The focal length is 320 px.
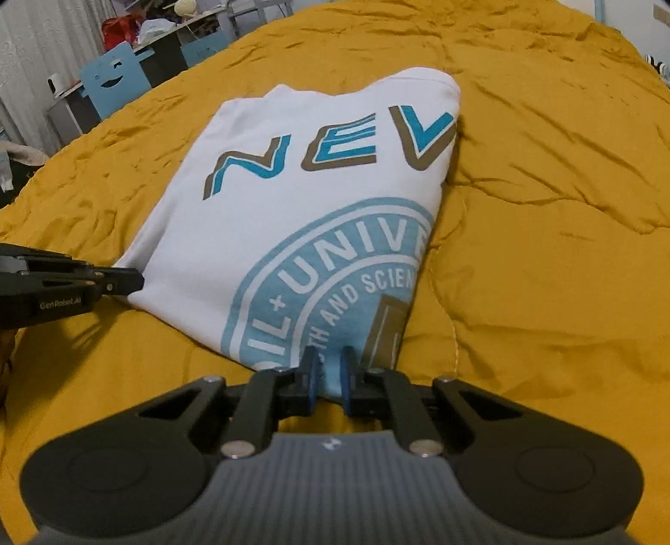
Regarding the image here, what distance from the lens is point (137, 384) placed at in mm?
157

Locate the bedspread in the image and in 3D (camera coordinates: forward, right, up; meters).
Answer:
(551, 250), at (0.164, 0.132, 0.015)

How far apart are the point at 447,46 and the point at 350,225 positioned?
1.975ft

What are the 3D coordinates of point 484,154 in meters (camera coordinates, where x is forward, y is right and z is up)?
(0.239, 0.127, 0.101)

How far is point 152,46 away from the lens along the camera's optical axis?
165.8 cm

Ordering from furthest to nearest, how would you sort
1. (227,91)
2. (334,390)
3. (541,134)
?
1. (227,91)
2. (541,134)
3. (334,390)

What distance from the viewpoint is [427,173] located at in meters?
0.187

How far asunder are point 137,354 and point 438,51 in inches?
26.84

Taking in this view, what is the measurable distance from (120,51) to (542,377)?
2291mm

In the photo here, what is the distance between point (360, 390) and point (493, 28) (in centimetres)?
117.6

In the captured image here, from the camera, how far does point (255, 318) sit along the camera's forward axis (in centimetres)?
15.8

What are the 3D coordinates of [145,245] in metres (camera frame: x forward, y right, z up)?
(0.212, -0.142, 0.021)

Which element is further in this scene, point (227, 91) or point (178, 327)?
point (227, 91)

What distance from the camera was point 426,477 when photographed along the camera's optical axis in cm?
4.9

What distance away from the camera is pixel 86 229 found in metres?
0.270

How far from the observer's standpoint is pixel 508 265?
0.539ft

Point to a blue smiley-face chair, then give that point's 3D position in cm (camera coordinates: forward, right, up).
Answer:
(114, 83), at (137.1, -134.4, 117.3)

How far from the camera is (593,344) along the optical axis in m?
0.121

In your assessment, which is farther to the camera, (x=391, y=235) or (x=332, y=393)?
(x=391, y=235)
